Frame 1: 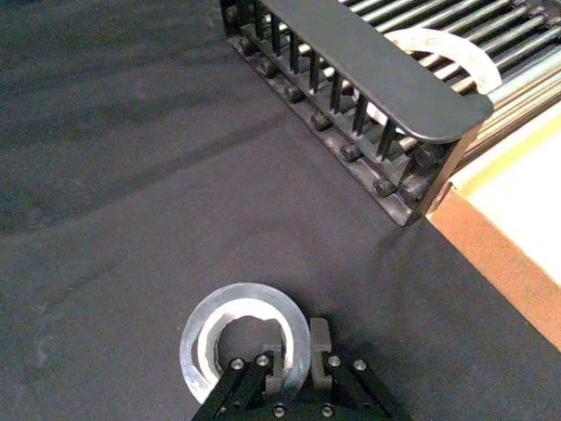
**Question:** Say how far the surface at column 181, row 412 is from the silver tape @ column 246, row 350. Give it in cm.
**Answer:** Between the surface at column 181, row 412 and the silver tape @ column 246, row 350, the distance is 4.1 centimeters.

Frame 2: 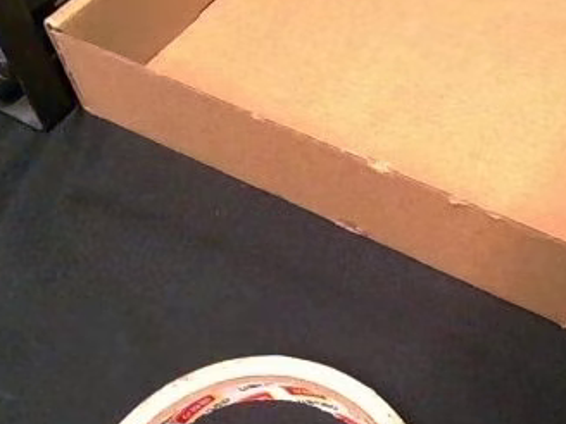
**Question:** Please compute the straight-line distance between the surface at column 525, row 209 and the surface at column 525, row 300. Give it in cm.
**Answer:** As the crow flies, the surface at column 525, row 209 to the surface at column 525, row 300 is 4.0 centimeters.

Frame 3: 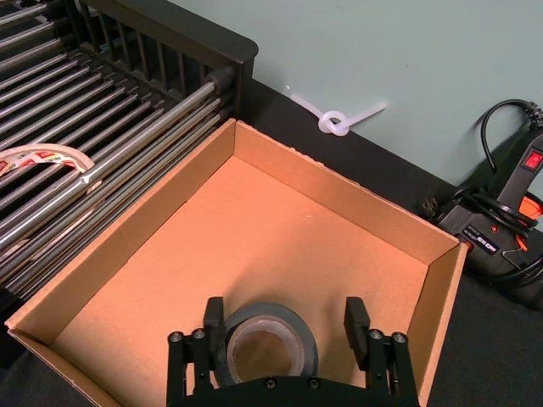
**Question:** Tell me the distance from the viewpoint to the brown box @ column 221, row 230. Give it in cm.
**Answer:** The range from the camera to the brown box @ column 221, row 230 is 25.4 centimeters.

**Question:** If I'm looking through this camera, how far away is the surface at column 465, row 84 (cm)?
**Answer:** The distance between the lens and the surface at column 465, row 84 is 24.7 centimeters.

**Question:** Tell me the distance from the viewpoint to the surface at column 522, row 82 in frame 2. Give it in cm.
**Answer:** The depth of the surface at column 522, row 82 in frame 2 is 26.4 centimeters.

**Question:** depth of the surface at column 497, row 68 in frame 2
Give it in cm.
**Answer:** Looking through the camera, the surface at column 497, row 68 in frame 2 is about 27.1 centimeters away.

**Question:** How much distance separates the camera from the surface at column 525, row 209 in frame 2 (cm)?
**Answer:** From the lens, the surface at column 525, row 209 in frame 2 is about 22.6 centimeters away.

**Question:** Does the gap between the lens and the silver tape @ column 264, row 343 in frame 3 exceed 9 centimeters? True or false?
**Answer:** True.

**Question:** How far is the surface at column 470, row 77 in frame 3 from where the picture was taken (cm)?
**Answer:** The depth of the surface at column 470, row 77 in frame 3 is 24.3 centimeters.

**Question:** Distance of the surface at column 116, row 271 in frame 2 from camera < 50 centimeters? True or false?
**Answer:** True.

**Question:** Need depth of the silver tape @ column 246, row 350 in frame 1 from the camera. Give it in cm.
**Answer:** Relative to the camera, the silver tape @ column 246, row 350 in frame 1 sits at a depth of 18.4 centimeters.

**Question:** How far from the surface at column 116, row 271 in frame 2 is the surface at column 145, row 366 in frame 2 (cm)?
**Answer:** Going straight from the surface at column 145, row 366 in frame 2 to the surface at column 116, row 271 in frame 2 covers 3.7 centimeters.

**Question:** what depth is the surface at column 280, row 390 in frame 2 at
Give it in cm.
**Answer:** Along the camera's viewing axis, the surface at column 280, row 390 in frame 2 is 19.4 centimeters out.

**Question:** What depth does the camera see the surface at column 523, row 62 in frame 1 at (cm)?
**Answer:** Measured from the camera, the surface at column 523, row 62 in frame 1 is 27.2 centimeters away.

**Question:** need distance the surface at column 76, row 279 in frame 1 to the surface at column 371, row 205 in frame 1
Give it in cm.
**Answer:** Measured point to point, the surface at column 76, row 279 in frame 1 and the surface at column 371, row 205 in frame 1 are 18.0 centimeters apart.

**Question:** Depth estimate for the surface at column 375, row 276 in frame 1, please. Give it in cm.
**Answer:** The photo places the surface at column 375, row 276 in frame 1 at a depth of 20.1 centimeters.

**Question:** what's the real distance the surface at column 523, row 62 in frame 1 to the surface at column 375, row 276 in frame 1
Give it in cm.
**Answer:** The real-world distance between the surface at column 523, row 62 in frame 1 and the surface at column 375, row 276 in frame 1 is approximately 20.8 centimeters.

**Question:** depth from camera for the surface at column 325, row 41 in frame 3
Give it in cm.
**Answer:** In camera coordinates, the surface at column 325, row 41 in frame 3 has a depth of 29.1 centimeters.

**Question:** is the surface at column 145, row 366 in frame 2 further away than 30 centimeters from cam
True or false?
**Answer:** False.

